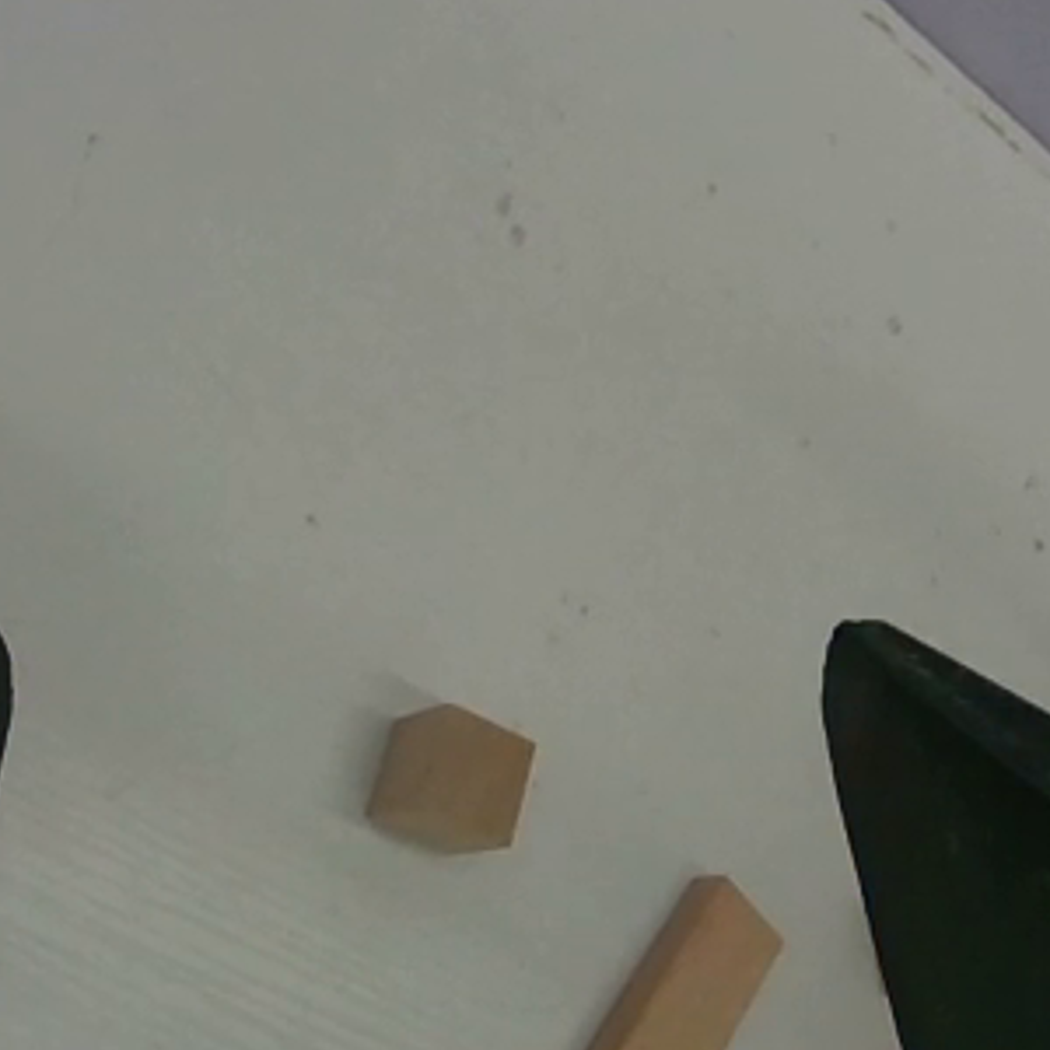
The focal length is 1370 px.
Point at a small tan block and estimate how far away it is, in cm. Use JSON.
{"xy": [449, 778], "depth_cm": 36.8}
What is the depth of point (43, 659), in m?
0.34
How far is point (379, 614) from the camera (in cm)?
39.6
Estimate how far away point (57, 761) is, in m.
0.34
